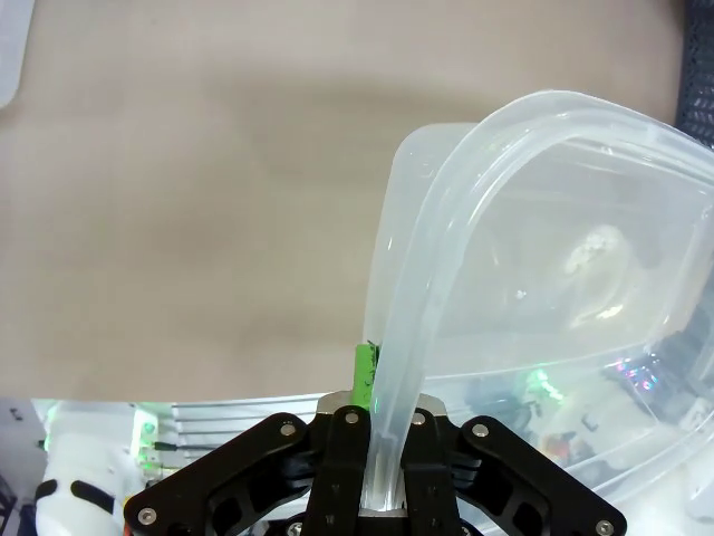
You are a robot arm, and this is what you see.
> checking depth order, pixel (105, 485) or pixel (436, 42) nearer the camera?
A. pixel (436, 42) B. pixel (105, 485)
A
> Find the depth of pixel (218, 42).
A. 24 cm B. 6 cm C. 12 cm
A
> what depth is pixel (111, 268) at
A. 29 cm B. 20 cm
A
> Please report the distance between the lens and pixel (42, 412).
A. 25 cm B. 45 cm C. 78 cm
B
